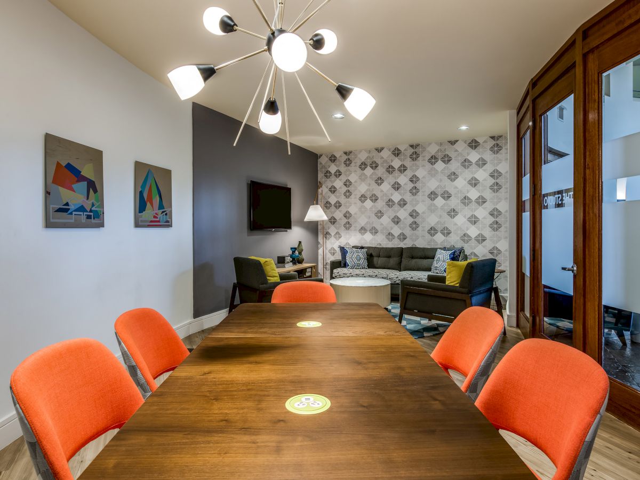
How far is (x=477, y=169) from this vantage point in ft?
20.0

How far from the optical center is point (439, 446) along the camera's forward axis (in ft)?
2.48

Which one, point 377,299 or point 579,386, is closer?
point 579,386

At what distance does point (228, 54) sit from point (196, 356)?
8.60 feet

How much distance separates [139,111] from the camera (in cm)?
335

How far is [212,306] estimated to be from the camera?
4484 millimetres

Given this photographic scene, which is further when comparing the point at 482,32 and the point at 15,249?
the point at 482,32

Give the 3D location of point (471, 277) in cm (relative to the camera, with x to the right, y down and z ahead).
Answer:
(148, 36, 365)

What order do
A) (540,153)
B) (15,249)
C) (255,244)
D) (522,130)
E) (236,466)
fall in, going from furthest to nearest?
1. (255,244)
2. (522,130)
3. (540,153)
4. (15,249)
5. (236,466)

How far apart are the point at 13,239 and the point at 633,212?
357cm

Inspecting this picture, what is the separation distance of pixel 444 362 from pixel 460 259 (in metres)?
4.11

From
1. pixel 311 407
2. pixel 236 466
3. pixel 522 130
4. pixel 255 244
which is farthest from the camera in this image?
pixel 255 244

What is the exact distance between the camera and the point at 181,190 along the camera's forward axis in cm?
401

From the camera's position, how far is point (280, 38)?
1202 mm

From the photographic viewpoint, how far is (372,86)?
3.76 meters

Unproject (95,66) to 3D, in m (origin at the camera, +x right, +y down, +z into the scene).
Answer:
(-1.70, -1.31, 2.81)

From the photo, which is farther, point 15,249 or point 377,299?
point 377,299

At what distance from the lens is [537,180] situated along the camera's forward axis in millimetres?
3461

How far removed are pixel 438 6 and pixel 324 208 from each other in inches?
197

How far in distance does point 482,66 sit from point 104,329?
12.7ft

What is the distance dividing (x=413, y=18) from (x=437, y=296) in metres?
2.58

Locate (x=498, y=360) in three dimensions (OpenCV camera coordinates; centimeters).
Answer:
(156, 105, 324)

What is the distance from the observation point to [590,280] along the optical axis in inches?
97.3
